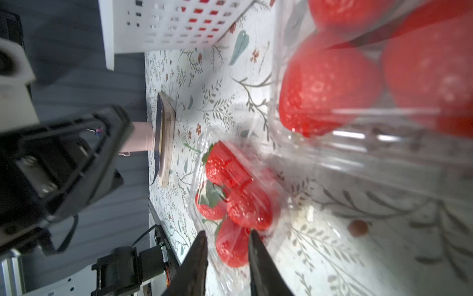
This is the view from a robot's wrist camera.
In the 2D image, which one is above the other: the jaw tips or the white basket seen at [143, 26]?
The white basket seen at [143, 26].
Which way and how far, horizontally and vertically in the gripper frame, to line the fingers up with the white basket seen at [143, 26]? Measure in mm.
65 mm left and 107 mm up.
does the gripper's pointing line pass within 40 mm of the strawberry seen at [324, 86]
No
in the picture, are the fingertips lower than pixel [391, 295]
No.
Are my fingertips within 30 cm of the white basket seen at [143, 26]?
Yes
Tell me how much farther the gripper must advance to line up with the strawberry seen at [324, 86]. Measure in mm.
8 mm forward.
